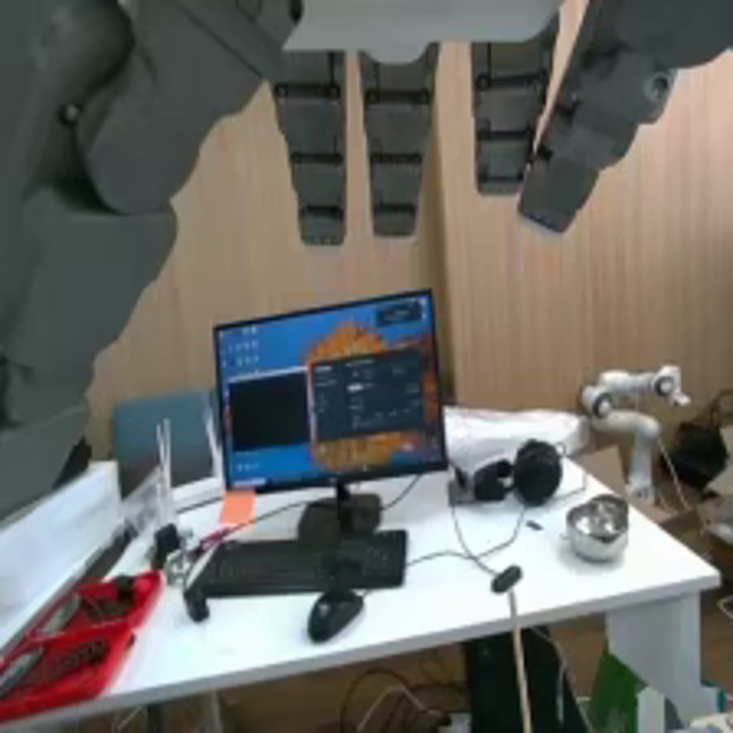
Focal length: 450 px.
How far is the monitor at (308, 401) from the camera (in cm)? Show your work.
Real size ≈ 53.6 cm
Edges: (222, 410), (440, 389)
Apparent size = sqrt((440 - 222)^2 + (410 - 389)^2) = 219 px
Distance from the camera = focal length * real size / apparent size = 450 * 53.6 / 219 = 110.1 cm
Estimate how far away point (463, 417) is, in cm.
117.2
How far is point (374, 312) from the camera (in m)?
1.072
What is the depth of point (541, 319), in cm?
260.8
